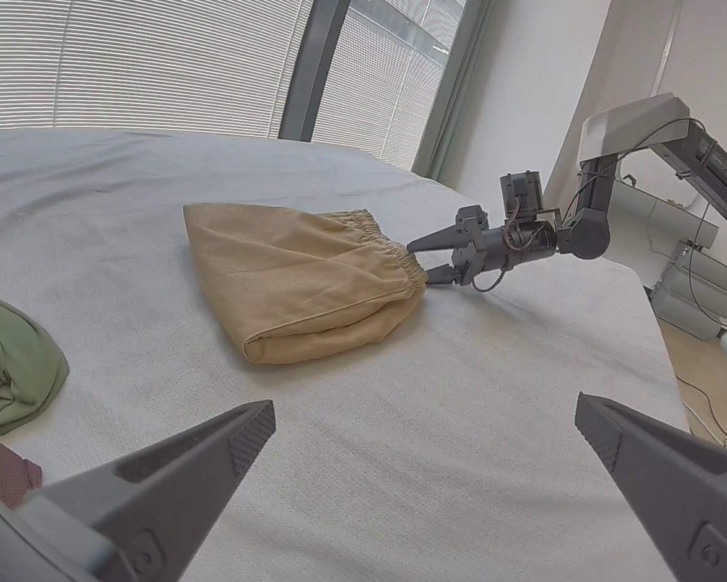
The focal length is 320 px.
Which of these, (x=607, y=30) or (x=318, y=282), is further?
(x=607, y=30)

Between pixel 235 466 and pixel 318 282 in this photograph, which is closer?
pixel 235 466

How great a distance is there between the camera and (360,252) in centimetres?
37.0

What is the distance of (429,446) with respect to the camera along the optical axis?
23.3 centimetres

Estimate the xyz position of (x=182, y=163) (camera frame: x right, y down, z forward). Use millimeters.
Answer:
(-419, -271, 653)

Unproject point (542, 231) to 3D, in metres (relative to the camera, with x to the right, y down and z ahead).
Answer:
(0.235, -0.074, 0.376)

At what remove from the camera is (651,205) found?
162.8cm

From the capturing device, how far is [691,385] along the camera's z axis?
105.7 cm

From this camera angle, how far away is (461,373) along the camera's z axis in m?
0.311

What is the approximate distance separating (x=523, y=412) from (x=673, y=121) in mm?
385

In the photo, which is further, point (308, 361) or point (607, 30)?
point (607, 30)

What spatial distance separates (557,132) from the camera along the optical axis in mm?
1570

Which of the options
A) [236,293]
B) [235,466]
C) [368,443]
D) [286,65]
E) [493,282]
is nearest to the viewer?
[235,466]

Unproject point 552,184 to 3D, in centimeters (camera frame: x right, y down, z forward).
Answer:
(120.7, -66.9, 176.0)

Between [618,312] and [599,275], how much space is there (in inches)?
9.10

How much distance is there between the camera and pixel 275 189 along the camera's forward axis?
0.653 meters

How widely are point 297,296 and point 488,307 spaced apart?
283mm

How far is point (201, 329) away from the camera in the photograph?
0.276 m

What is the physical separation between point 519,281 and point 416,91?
1.737 meters

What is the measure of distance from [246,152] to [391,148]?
48.56 inches

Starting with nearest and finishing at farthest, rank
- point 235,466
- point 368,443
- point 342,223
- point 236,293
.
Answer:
1. point 235,466
2. point 368,443
3. point 236,293
4. point 342,223

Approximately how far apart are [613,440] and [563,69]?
2.219m

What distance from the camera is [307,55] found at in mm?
1220
